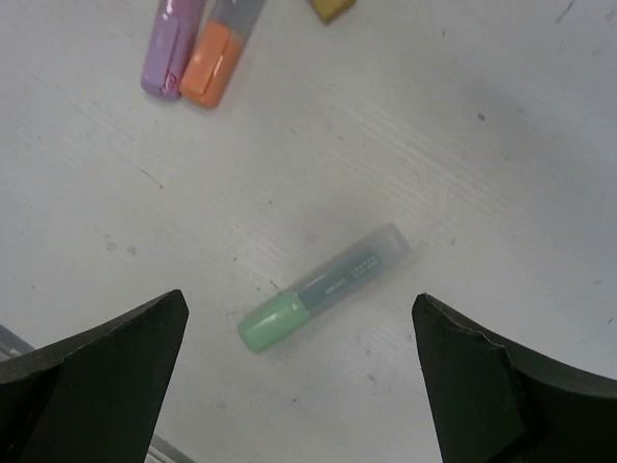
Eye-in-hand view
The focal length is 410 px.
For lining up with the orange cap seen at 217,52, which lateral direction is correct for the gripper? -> Left.
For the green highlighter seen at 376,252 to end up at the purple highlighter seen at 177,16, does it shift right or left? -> Left.
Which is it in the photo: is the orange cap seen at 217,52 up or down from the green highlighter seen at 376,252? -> Up.
